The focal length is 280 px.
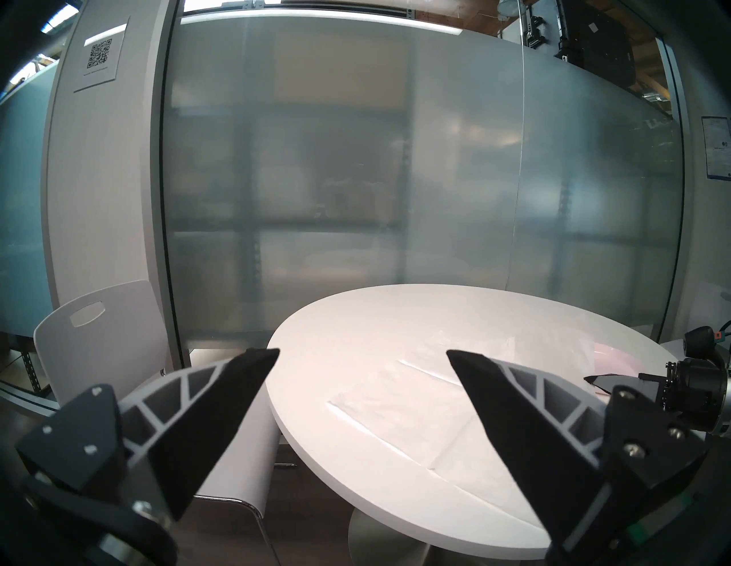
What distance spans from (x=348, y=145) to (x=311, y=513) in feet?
4.274

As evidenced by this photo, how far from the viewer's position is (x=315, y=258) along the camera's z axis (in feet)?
3.434

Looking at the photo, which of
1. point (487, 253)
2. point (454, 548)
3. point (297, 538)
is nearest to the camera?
point (454, 548)

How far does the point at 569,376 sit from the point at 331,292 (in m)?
0.821

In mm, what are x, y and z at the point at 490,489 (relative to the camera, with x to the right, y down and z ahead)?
(124, 206, 241)

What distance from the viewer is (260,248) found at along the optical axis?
1.012 metres

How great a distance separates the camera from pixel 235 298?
1045 mm

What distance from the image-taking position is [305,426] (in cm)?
32.7

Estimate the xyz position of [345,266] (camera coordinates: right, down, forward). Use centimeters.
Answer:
(-7.1, -5.7, 106.8)

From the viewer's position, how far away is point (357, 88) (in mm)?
917

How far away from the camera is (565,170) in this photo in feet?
3.527

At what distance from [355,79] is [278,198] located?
0.501 metres

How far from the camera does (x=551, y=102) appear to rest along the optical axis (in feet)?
3.275

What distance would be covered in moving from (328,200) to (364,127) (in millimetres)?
289

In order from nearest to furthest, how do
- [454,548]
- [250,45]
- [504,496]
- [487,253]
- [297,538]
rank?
[454,548]
[504,496]
[297,538]
[250,45]
[487,253]

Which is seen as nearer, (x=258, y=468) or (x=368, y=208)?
(x=258, y=468)

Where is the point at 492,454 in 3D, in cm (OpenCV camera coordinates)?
(14.5, 19.4, 28.7)

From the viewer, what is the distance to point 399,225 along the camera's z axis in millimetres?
1054

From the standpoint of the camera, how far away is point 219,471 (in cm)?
52.7

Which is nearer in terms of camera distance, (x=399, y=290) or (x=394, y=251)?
(x=399, y=290)

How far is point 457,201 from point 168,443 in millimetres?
1136

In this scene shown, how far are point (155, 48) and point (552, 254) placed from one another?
1.746 metres

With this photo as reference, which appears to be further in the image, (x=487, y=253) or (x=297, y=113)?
(x=487, y=253)
